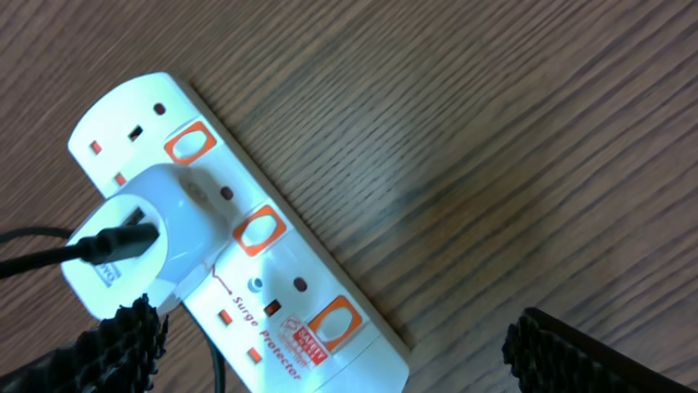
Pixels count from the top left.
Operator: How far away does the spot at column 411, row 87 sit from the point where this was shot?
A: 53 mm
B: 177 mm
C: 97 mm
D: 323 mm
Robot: B
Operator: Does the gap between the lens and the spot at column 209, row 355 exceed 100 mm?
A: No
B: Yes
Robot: B
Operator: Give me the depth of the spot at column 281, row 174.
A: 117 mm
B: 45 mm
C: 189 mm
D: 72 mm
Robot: C
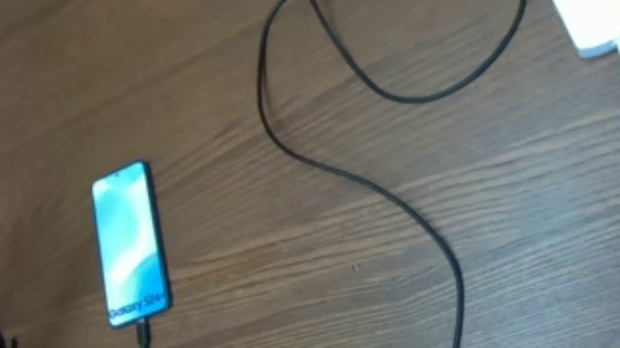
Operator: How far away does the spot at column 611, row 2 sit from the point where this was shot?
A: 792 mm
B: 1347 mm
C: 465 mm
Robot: C
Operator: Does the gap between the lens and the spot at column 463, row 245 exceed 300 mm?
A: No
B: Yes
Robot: B
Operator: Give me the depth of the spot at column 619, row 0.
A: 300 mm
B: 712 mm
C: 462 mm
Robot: C
